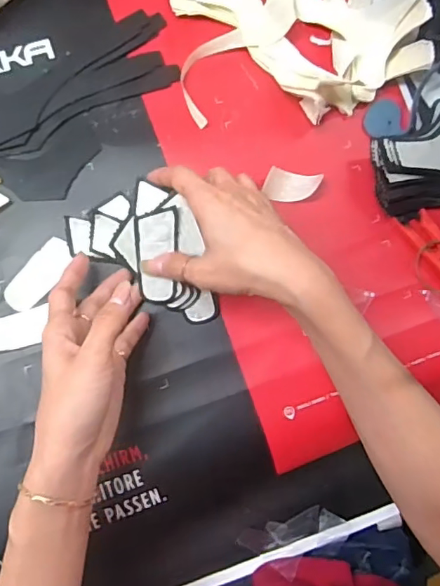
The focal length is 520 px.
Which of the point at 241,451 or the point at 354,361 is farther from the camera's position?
the point at 241,451

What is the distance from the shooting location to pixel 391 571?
0.483 metres

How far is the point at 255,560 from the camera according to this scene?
0.487 metres

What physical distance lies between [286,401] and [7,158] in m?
0.300

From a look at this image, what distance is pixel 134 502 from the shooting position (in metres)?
0.403

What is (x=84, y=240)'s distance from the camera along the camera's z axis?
1.376ft

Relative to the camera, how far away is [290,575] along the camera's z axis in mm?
458

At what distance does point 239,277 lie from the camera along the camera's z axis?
1.126ft

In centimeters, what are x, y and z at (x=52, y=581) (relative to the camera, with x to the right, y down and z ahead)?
(-10.4, 17.9, 32.4)

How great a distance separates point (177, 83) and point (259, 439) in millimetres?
305

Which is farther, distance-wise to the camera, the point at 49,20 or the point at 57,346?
the point at 49,20

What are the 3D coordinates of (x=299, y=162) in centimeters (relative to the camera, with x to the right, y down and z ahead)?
(6.8, -11.1, 44.2)

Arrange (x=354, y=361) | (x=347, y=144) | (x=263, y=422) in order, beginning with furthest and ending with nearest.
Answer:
1. (x=347, y=144)
2. (x=263, y=422)
3. (x=354, y=361)

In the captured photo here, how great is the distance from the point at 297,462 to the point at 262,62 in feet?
1.120

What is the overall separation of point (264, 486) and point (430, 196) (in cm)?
28.3

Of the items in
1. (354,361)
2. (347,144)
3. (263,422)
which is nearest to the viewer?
(354,361)

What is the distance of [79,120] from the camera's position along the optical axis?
436mm

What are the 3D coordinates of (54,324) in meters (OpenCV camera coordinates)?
(-0.112, 0.022, 0.352)

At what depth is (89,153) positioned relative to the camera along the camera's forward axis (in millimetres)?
433

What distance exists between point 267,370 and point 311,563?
0.186m

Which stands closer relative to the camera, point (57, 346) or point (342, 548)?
point (57, 346)

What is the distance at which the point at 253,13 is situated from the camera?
45.0cm

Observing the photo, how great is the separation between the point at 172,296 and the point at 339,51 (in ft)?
0.845
